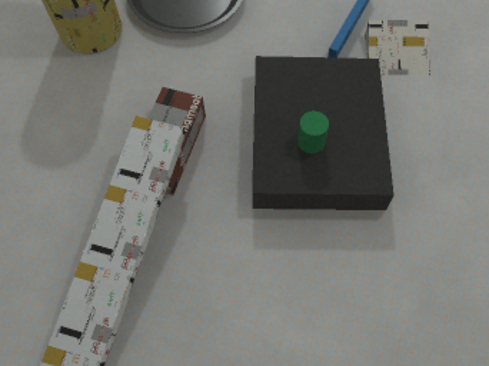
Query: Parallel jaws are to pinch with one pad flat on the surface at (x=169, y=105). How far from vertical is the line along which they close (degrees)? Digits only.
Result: 0
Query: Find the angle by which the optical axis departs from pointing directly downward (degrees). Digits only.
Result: 26
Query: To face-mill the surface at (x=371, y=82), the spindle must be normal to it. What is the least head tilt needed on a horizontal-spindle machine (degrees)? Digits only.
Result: 90
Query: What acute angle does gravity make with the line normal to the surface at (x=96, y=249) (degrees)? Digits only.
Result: 11
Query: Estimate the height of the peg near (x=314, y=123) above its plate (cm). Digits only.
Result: 3
